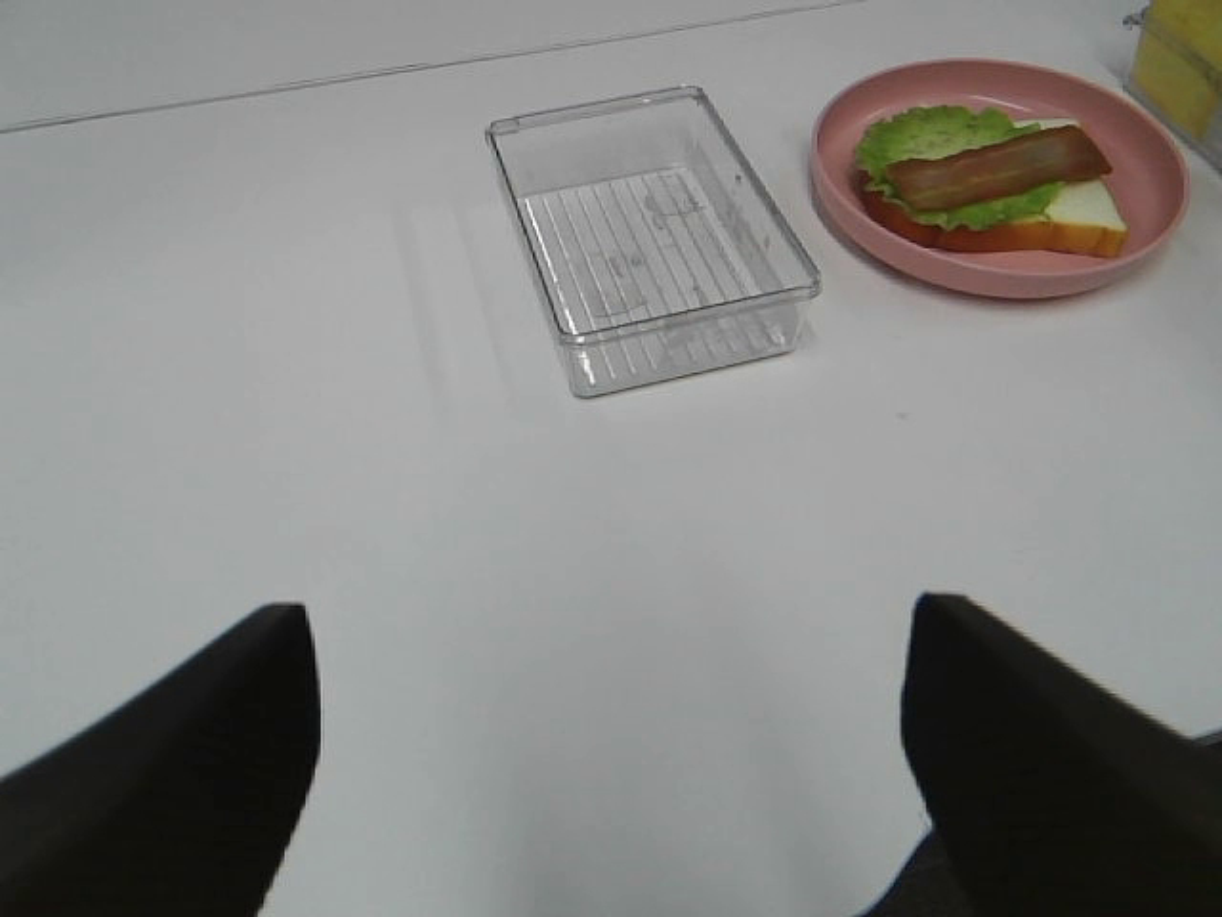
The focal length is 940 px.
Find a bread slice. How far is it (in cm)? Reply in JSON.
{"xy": [1079, 224], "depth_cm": 51.7}
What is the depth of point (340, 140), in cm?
62.3
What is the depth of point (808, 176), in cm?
59.0
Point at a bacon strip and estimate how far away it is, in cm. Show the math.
Position in the image: (1058, 153)
Edges: (896, 190), (1097, 147)
Apparent size = sqrt((1097 - 896)^2 + (190 - 147)^2) = 206 px
Actual size ≈ 12.1 cm
Distance = focal length * actual size / apparent size = 940 * 12.1 / 206 = 55.2 cm
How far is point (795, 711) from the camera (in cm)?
36.7
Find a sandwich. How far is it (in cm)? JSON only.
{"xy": [961, 180], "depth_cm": 53.0}
